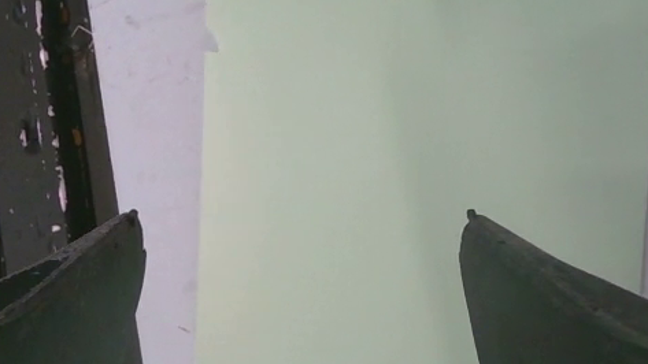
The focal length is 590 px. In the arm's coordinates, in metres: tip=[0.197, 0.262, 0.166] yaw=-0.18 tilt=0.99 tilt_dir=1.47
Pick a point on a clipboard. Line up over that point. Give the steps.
Clipboard: pixel (434, 104)
Where the gripper would land: (340, 218)
Offset right in the image ≈ 0.049 m
Offset up in the image ≈ 0.058 m
Image right, in the arm's axes = (cos(yaw), sin(yaw)) = (cos(-0.18), sin(-0.18)) = (0.984, -0.179)
Image up, in the arm's axes = (-sin(yaw), cos(yaw)) = (0.179, 0.984)
Move = offset right × image right + offset up × image up = 0.049 × (0.984, -0.179) + 0.058 × (0.179, 0.984) = (0.059, 0.048) m
New position = tip + move = (0.197, 0.262) + (0.059, 0.048) = (0.256, 0.310) m
Distance to move = √(0.059² + 0.048²) = 0.076 m
Already lined up (within 0.02 m)? 0.076 ≥ 0.02, so no
